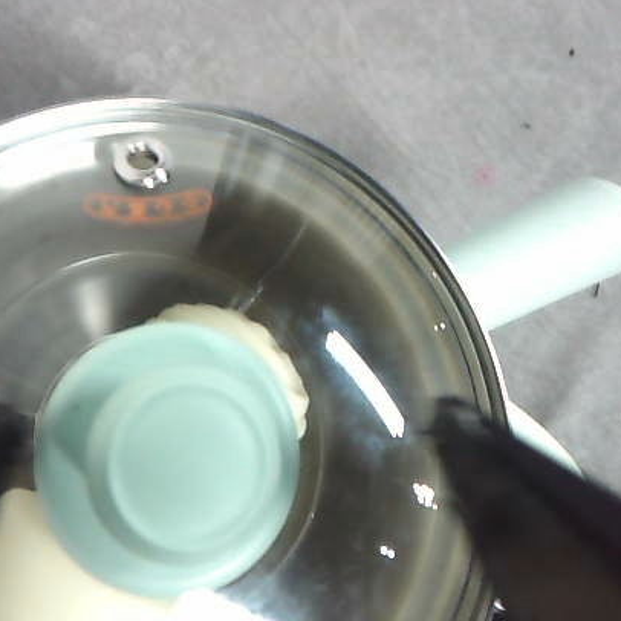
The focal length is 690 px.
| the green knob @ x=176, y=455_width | 0.047 metres |
